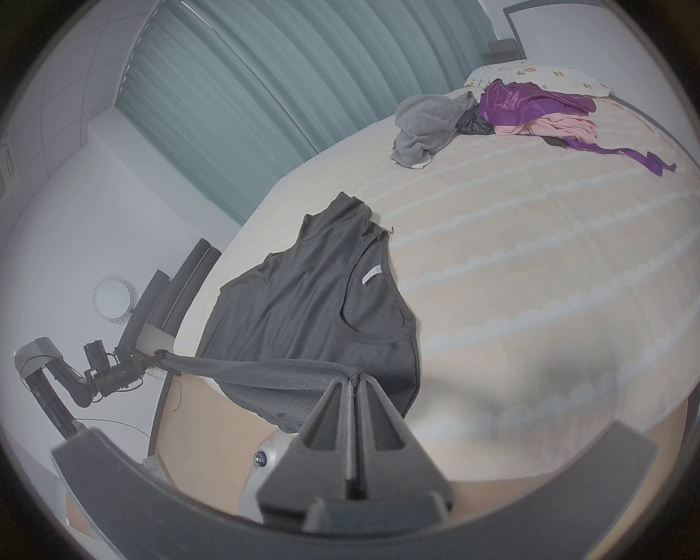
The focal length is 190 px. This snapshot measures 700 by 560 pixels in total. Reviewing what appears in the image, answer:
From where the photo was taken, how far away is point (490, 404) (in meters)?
0.110

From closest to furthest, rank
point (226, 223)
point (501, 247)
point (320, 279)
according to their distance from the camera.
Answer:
1. point (501, 247)
2. point (320, 279)
3. point (226, 223)

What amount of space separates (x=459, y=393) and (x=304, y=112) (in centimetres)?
180.6

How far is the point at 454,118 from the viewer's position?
33.5 centimetres

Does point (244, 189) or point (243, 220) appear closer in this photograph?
point (244, 189)

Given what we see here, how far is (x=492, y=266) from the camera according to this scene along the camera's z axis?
0.174 meters

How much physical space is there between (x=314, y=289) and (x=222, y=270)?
70.6cm

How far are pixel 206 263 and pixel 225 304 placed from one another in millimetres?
2028

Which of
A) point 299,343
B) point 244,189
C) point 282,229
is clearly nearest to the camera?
point 299,343

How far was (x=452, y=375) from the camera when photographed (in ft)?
0.463

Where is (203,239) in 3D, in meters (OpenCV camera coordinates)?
(-1.811, -0.505, 1.958)

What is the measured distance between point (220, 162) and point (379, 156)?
79.12 inches

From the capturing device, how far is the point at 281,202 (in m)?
0.835

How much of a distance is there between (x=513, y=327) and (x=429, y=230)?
6.52 inches

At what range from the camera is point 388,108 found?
1.068 metres

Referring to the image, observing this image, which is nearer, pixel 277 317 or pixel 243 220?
pixel 277 317

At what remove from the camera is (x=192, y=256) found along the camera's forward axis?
1827 millimetres

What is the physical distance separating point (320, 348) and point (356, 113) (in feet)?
5.306

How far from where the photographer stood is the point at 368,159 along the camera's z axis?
1.816ft

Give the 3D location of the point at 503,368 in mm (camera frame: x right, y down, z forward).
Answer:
(127, 73, 120)

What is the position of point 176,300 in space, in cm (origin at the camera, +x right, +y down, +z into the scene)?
(-189.4, 22.0, 160.6)

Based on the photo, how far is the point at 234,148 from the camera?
4.729ft

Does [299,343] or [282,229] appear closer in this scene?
[299,343]
